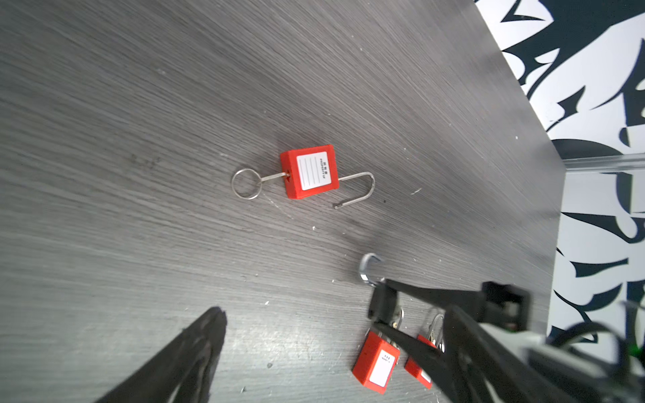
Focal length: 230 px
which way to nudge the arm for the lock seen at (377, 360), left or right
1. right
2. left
1.
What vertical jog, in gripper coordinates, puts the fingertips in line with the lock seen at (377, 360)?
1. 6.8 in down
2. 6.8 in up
1.
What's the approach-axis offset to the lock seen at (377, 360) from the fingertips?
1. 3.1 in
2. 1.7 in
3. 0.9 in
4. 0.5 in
1.
